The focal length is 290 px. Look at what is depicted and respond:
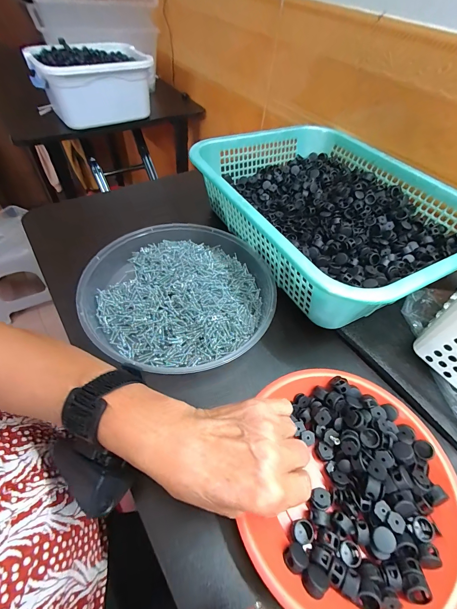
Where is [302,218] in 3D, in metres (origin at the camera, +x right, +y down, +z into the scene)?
(0.120, -0.139, 0.466)

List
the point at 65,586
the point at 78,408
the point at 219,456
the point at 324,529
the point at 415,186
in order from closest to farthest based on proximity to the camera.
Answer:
1. the point at 219,456
2. the point at 78,408
3. the point at 324,529
4. the point at 65,586
5. the point at 415,186

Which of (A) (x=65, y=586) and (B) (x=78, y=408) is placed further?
(A) (x=65, y=586)

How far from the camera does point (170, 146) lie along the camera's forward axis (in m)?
1.073

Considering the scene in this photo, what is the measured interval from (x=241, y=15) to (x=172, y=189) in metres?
0.489

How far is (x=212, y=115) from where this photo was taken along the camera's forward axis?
3.306 ft

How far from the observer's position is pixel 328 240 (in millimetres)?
425

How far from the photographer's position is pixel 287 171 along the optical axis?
0.527 metres

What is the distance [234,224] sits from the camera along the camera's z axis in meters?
0.443

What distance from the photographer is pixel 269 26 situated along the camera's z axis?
675 mm

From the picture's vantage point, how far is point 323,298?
1.018 ft

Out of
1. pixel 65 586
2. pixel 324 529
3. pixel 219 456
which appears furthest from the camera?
pixel 65 586

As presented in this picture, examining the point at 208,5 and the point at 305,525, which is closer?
the point at 305,525

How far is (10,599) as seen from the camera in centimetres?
22.6

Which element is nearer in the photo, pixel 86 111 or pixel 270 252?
pixel 270 252

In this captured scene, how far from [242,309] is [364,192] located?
28.6 centimetres

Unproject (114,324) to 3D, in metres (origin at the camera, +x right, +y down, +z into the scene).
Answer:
(-0.137, 0.024, 0.345)

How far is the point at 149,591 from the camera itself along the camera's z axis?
370 mm

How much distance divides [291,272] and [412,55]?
36.5cm

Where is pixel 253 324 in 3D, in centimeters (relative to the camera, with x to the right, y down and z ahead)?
(3.1, 2.5, 35.8)

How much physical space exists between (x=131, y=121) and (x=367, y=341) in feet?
2.548

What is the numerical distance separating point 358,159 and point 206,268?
35.0 centimetres

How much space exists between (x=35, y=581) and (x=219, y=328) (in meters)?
0.273
